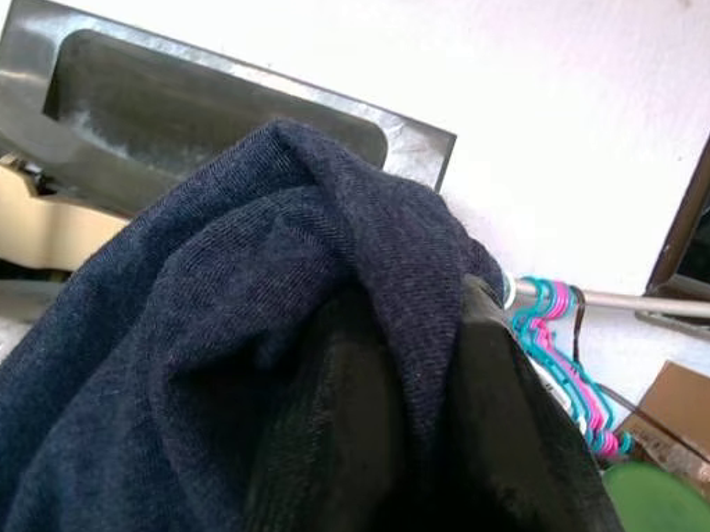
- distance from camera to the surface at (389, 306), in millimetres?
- 69 millimeters
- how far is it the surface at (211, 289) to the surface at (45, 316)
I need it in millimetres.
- 35 millimeters
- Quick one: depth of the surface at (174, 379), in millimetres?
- 76 millimeters
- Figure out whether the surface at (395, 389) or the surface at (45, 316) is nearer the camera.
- the surface at (395, 389)
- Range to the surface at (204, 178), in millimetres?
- 95 millimeters
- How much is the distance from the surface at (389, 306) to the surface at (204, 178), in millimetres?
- 44 millimeters
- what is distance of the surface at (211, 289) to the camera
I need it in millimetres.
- 79 millimeters
